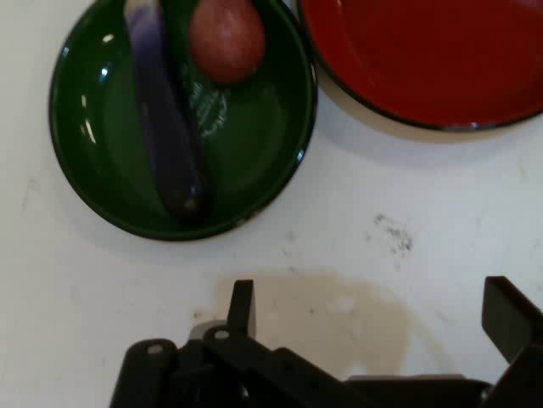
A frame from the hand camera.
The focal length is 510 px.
The green plate at pixel (272,161) is how far from the camera? Roughly is fine. Write numbers in words.
four hundred fifteen millimetres
the camera and the red plate at pixel (424,59) less than 200 millimetres apart? True or false?
false
Which one is more in the foreground, point (43,262) or point (226,33)?
point (226,33)
How far back from the lens is point (218,85)? Roughly is fine. Write numbers in words.
four hundred thirty-two millimetres
